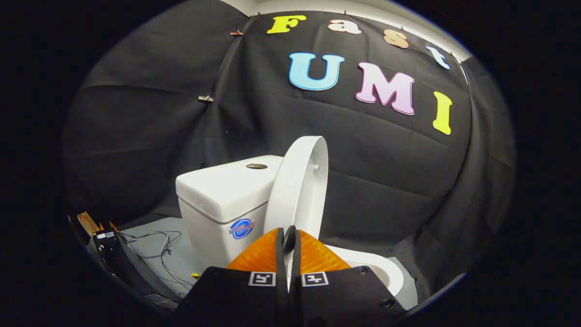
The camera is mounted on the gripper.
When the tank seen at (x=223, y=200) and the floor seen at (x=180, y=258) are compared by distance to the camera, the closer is the tank.
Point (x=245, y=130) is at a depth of 83 cm.
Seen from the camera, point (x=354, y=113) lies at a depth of 67 cm.
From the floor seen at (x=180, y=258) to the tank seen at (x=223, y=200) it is 71 cm.
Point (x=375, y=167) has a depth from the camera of 68 cm.
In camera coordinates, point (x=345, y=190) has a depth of 74 cm.
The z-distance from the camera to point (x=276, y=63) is 73 cm.
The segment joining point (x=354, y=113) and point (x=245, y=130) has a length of 58 cm.
